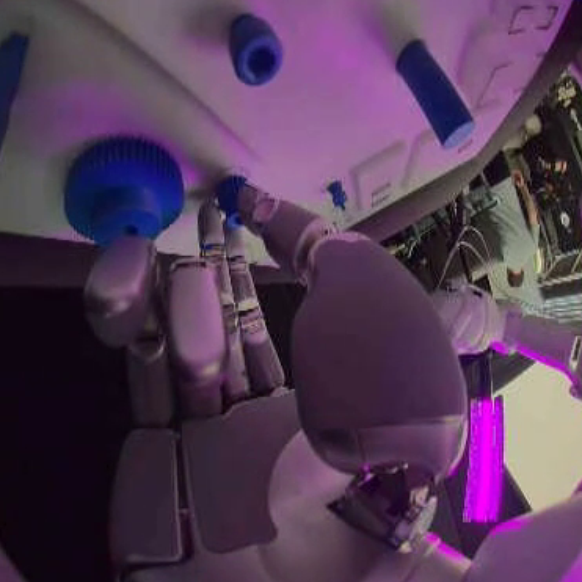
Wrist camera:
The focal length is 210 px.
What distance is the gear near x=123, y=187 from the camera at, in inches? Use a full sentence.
The depth of the gear near x=123, y=187 is 2.7 inches.
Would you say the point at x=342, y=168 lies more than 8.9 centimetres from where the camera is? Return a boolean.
true
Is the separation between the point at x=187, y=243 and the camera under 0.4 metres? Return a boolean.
true
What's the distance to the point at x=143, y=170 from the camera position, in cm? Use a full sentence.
The distance from the camera to the point at x=143, y=170 is 6.9 centimetres.
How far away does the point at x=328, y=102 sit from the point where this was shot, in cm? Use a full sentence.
From the viewpoint of this photo, the point at x=328, y=102 is 8.5 centimetres away.
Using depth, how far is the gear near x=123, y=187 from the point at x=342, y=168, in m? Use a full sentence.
The distance from the gear near x=123, y=187 to the point at x=342, y=168 is 0.148 metres.
